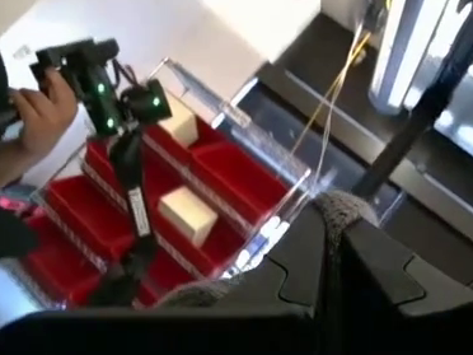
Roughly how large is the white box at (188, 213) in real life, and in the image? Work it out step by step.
Real span ≈ 35.9 cm
Edges: (168, 194), (209, 233)
Span in the image = √((209 - 168)² + (233 - 194)²) = 57 px
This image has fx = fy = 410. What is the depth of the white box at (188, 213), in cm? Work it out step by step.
Depth = focal length × real span / span in the image = 410 × 35.9 / 57 = 258.2 cm
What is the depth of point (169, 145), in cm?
275.9
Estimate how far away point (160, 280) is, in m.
2.454
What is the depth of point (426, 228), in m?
3.529
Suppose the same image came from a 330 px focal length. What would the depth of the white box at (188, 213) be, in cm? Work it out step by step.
Depth = focal length × real span / span in the image = 330 × 35.9 / 57 = 207.8 cm
